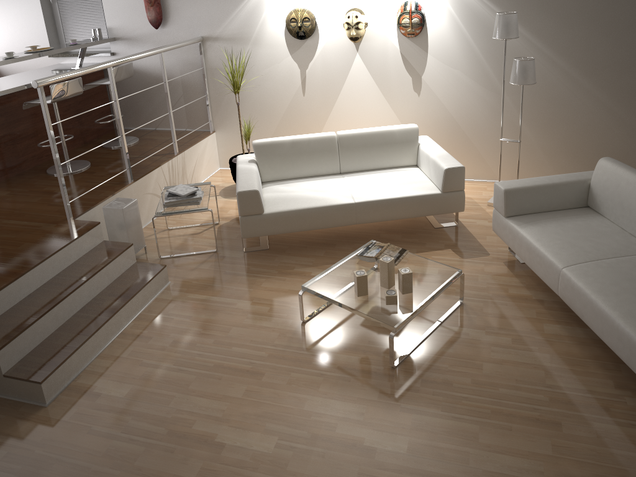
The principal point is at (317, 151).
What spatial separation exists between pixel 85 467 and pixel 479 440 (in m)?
1.80

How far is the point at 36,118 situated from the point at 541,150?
4861 millimetres

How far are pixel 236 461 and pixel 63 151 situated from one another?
11.9ft

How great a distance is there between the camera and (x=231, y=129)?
6.04 m

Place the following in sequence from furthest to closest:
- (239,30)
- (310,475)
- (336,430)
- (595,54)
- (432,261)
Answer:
(239,30) → (595,54) → (432,261) → (336,430) → (310,475)

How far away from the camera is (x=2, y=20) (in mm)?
6477

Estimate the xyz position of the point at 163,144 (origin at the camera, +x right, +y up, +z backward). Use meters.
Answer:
(-1.63, 0.07, -5.74)

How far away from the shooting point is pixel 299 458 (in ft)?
8.06

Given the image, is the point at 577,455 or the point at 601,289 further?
the point at 601,289

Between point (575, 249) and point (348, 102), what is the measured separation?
2812mm

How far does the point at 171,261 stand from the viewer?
4.25m

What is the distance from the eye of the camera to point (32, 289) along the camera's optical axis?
133 inches

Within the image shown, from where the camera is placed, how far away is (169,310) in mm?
3629

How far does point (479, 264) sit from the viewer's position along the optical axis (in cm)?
392

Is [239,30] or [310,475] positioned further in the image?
[239,30]

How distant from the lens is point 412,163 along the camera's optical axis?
4.79 metres

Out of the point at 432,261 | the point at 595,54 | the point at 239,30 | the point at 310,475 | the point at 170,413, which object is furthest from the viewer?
the point at 239,30

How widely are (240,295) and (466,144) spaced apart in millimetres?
2753

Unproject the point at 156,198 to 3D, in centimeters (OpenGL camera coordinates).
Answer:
(-151, -44, -506)

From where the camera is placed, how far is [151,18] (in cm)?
579

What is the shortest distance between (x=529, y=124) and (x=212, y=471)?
3986 mm

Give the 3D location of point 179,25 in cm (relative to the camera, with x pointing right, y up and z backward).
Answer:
(-149, 135, -582)

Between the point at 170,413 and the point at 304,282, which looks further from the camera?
the point at 304,282
